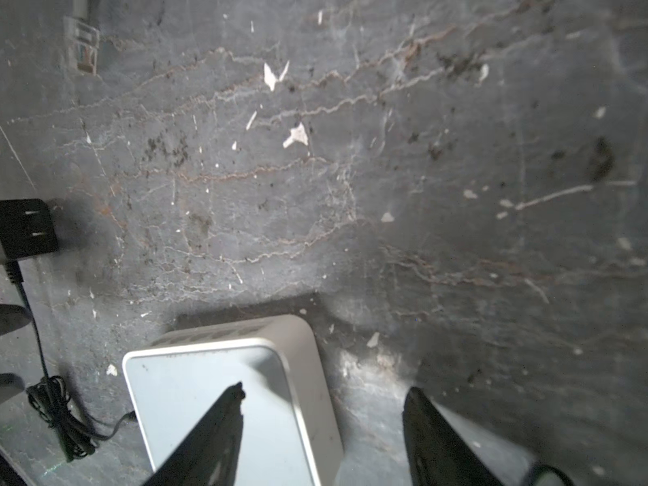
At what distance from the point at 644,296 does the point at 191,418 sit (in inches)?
6.42

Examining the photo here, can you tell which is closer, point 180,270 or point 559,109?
point 559,109

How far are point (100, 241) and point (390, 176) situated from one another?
0.592 feet

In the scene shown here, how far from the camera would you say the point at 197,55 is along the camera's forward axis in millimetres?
120

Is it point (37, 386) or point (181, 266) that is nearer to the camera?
point (181, 266)

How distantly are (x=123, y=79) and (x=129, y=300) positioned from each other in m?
0.116

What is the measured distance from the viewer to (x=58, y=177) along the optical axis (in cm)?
17.8

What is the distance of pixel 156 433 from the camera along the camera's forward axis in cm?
13.5

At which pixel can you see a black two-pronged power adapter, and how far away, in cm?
(14, 231), 17.1 cm

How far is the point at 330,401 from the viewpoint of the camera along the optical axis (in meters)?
0.118

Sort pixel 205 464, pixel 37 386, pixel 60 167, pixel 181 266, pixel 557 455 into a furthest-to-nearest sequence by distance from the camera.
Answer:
pixel 37 386 → pixel 60 167 → pixel 181 266 → pixel 557 455 → pixel 205 464

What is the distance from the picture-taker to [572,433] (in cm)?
8.5

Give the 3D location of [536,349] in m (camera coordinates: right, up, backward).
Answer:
(0.067, -0.031, -0.085)

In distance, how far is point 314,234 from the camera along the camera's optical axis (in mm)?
110

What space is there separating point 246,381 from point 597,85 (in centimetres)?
13.8

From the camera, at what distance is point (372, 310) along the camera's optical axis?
0.344 ft

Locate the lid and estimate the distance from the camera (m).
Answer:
(186,395), 0.119 m

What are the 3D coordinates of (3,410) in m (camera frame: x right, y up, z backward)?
(-0.342, -0.167, -0.288)

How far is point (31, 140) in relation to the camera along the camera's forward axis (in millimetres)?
185
